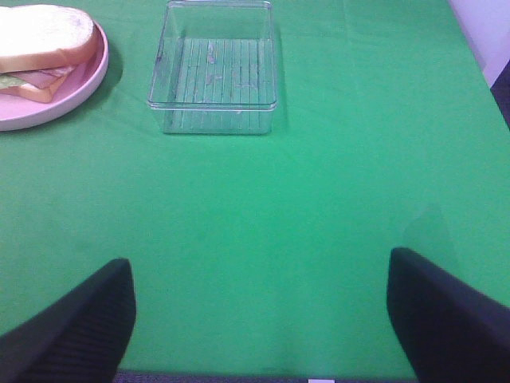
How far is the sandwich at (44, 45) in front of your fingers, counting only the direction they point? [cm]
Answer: Around 37.2 cm to go.
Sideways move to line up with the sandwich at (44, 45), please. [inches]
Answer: Just about 8.9 in to the left.
